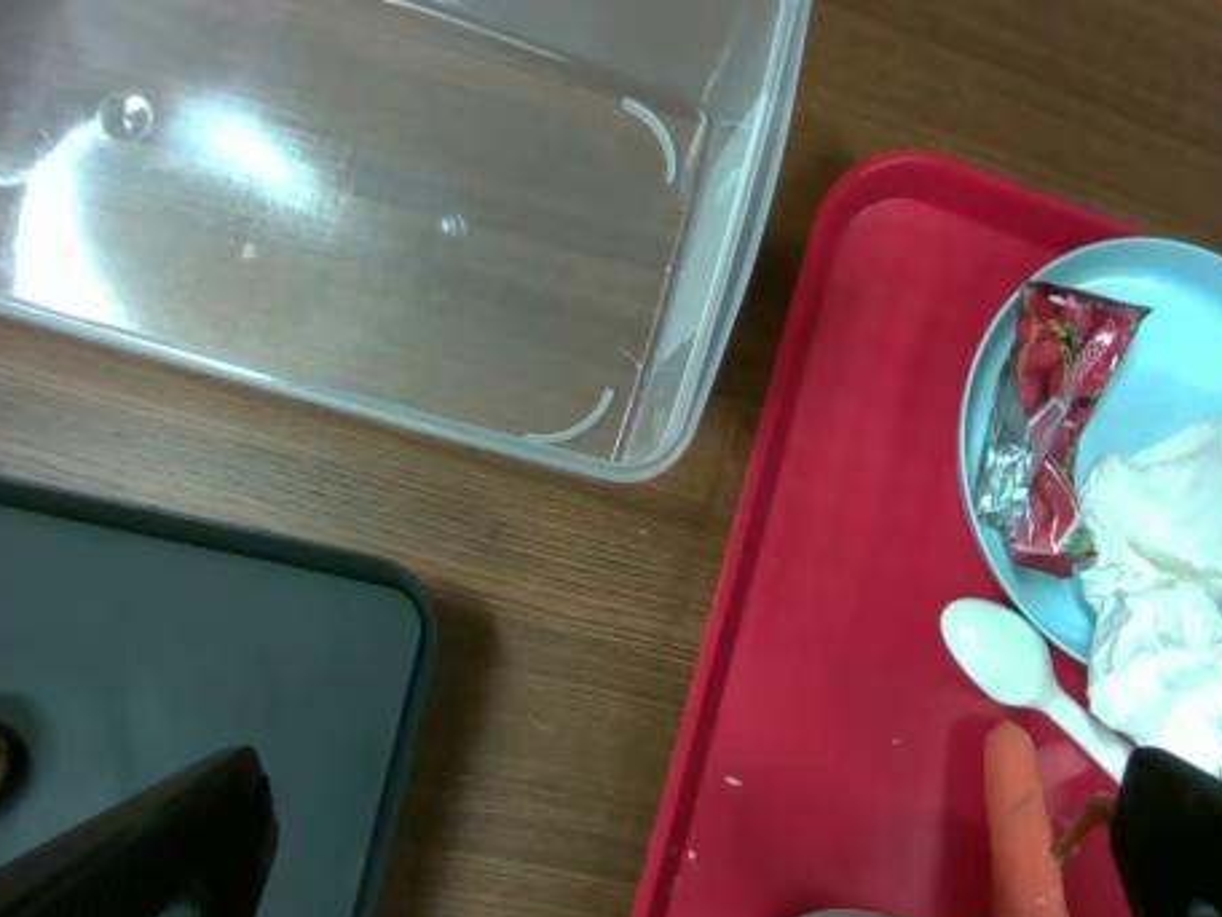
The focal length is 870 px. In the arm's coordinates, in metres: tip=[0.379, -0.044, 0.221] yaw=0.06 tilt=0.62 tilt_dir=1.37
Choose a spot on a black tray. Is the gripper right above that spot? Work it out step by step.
Black tray: pixel (138, 668)
Going straight down, the gripper lands at: (580, 664)
Gap right in the image ≈ -0.149 m
Gap up in the image ≈ -0.002 m
Image right, in the arm's axes = (cos(yaw), sin(yaw)) = (cos(0.06), sin(0.06)) = (0.998, 0.060)
Image up, in the arm's axes = (-sin(yaw), cos(yaw)) = (-0.060, 0.998)
Move = gap right × image right + gap up × image up = -0.149 × (0.998, 0.060) + (-0.002) × (-0.060, 0.998) = (-0.149, -0.011) m
Target = tip + move = (0.379, -0.044) + (-0.149, -0.011) = (0.230, -0.055) m
Distance to move = √((-0.149)² + (-0.011)²) = 0.149 m
Lined up (within 0.02 m)? 0.149 ≥ 0.02, so no
